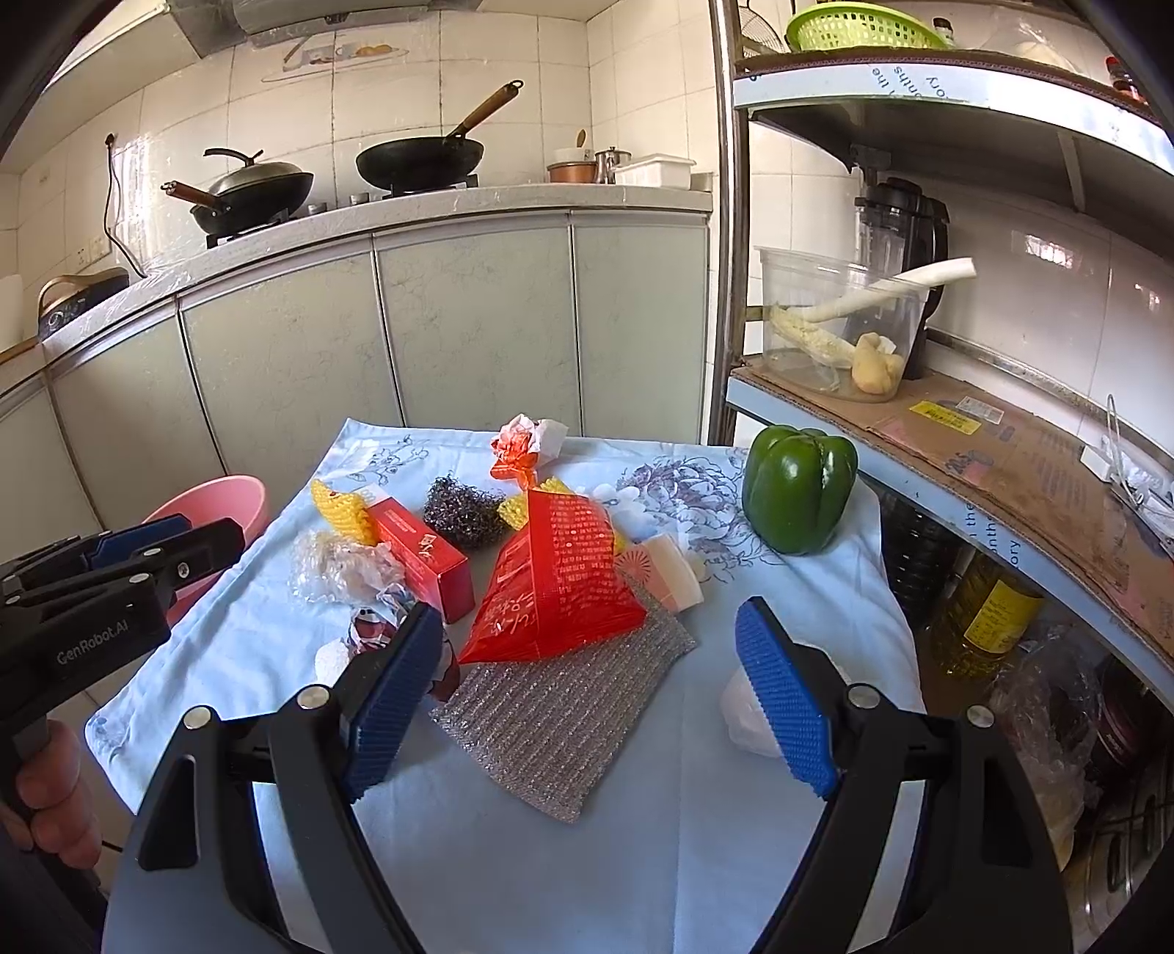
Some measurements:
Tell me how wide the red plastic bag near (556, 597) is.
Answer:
8.1 centimetres
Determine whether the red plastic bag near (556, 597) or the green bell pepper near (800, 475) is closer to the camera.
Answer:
the red plastic bag
